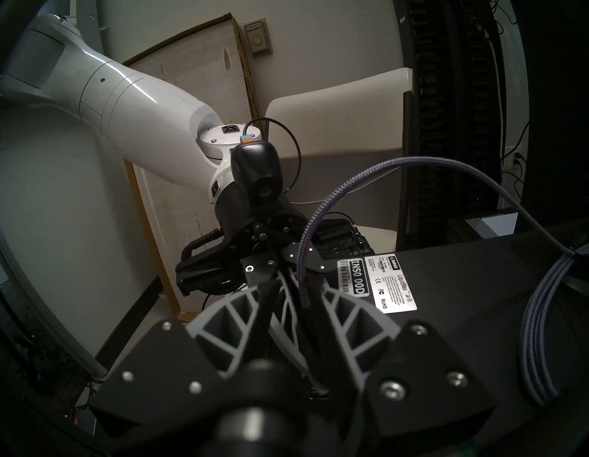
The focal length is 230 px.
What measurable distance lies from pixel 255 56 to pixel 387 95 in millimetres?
577

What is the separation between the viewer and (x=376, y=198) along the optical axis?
1049 mm

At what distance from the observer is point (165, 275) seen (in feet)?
3.48

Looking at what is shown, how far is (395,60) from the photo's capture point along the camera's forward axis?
0.76 meters

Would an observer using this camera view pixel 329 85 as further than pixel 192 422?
Yes

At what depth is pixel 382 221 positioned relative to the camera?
108.3 centimetres

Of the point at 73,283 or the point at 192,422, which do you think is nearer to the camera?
the point at 192,422

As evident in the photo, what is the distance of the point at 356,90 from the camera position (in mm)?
604

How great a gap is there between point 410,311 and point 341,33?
97.0cm

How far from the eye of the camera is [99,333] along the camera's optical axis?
87.7cm

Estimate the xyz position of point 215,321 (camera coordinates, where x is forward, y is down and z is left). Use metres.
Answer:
(0.082, 0.038, 0.029)

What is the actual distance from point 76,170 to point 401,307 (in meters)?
1.33

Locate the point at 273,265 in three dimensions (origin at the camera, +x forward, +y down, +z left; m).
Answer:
(0.160, 0.030, 0.013)

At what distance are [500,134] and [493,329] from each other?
0.98 meters

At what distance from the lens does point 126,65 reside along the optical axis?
79.0 centimetres

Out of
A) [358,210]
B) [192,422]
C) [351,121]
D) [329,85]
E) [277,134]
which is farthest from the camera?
[358,210]

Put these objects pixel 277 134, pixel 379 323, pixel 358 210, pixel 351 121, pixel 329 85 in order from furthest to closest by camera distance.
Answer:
pixel 358 210
pixel 329 85
pixel 277 134
pixel 351 121
pixel 379 323

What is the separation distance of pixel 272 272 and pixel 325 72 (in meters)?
0.91

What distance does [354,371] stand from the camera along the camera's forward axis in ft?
0.21

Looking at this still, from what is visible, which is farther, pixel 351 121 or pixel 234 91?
pixel 234 91

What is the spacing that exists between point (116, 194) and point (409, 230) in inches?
57.67

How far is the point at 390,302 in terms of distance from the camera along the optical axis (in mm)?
171

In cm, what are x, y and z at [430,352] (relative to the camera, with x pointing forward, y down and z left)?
(6.1, 4.0, -4.2)
